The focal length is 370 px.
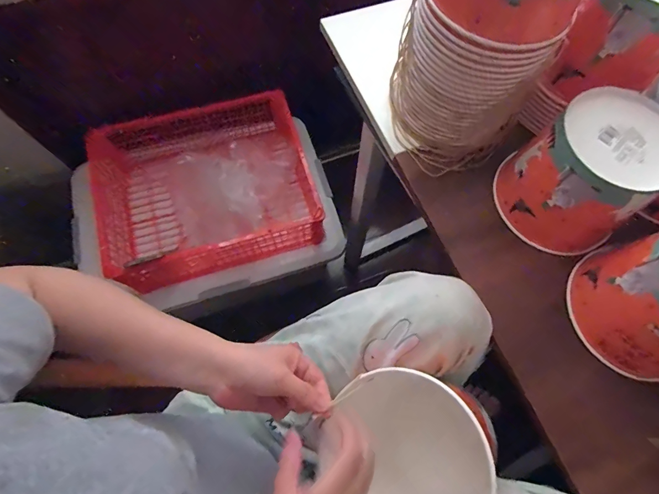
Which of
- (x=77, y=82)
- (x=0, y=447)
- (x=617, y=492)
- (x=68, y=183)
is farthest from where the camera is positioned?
(x=68, y=183)

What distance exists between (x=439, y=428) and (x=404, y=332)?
0.156 meters

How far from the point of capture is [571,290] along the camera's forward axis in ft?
1.479

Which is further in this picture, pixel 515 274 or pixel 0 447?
pixel 515 274

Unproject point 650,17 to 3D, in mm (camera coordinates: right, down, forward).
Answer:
(339, -242, 380)

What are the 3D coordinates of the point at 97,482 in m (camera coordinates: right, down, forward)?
(-0.133, 0.135, 0.220)

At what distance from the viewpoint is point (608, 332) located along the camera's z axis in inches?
16.00

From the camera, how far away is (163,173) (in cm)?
97.4

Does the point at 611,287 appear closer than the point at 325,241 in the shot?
Yes

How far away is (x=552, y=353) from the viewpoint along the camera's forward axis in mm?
450

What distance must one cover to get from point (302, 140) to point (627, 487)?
914 millimetres

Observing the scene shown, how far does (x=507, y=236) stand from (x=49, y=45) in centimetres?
83.1

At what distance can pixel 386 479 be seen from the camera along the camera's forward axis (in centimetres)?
45.2

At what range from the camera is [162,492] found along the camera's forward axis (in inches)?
9.55

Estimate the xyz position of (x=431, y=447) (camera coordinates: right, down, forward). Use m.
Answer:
(0.124, 0.244, 0.448)

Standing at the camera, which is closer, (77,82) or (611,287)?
(611,287)

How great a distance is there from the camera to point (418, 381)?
1.601ft

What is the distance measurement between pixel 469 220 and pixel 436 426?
26.8 centimetres

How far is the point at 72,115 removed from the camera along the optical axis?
81.4 cm

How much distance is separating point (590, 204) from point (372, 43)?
1.430 feet

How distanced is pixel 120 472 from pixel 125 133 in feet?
2.847

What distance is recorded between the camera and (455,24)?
0.412 meters

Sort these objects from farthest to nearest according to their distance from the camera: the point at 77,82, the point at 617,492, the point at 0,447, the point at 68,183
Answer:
the point at 68,183 → the point at 77,82 → the point at 617,492 → the point at 0,447
